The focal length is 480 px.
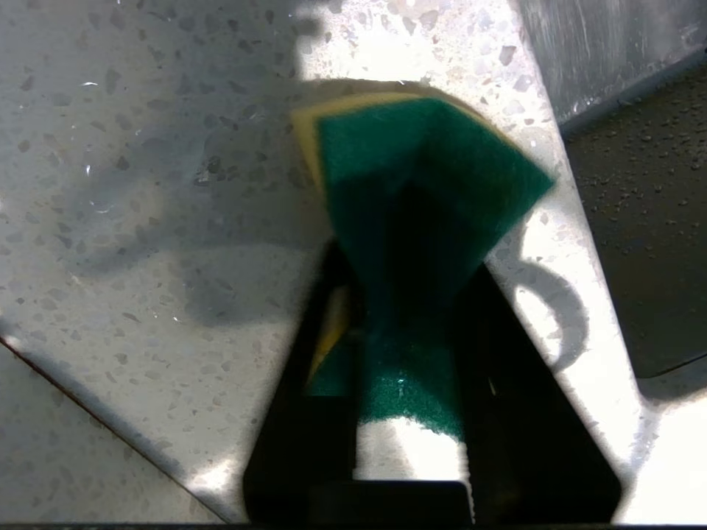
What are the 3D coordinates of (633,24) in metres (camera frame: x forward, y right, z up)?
(0.307, 0.181, 0.156)

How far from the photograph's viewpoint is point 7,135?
0.106m

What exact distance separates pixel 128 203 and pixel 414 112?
71mm

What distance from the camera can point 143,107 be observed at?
0.347 feet

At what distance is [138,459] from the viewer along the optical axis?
0.155 m

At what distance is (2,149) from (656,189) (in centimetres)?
28.4

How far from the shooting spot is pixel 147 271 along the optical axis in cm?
12.6

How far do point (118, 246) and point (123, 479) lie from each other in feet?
0.247

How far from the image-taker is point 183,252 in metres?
0.124

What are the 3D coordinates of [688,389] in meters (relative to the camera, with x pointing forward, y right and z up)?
(0.171, 0.122, -0.045)

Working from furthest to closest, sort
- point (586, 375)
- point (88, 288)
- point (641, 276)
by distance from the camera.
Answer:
point (641, 276) → point (586, 375) → point (88, 288)

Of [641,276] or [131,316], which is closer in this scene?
[131,316]

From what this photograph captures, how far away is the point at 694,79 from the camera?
308mm

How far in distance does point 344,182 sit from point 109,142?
0.054m

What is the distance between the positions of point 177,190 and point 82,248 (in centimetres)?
3.0

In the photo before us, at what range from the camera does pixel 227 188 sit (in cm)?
11.7

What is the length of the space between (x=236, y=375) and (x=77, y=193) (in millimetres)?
67

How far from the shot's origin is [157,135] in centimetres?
10.9

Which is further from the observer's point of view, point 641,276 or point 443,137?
point 641,276

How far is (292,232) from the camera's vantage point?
0.406 feet

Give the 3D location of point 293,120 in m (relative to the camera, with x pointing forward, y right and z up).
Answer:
(0.110, -0.014, 0.033)

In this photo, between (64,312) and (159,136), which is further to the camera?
(64,312)

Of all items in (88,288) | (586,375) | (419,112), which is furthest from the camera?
(586,375)
